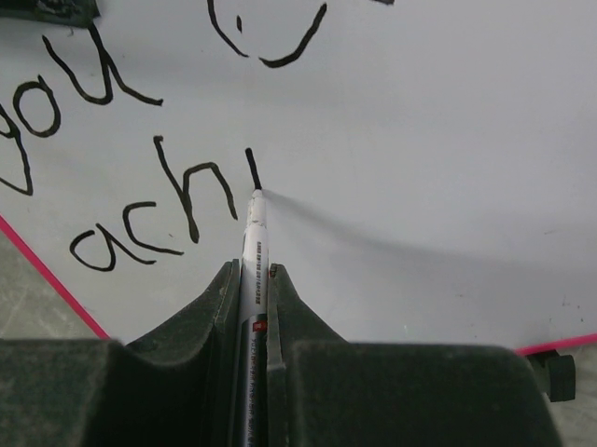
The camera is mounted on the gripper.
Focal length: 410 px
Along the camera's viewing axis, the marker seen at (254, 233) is 0.156 m out.
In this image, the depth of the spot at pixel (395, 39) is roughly 0.153 m.
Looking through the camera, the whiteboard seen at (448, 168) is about 0.181 m away.
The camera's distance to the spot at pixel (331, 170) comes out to 0.182 m.
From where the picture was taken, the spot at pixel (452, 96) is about 0.164 m away.
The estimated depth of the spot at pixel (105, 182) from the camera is 0.189 m.
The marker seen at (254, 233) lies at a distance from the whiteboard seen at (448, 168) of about 0.090 m.
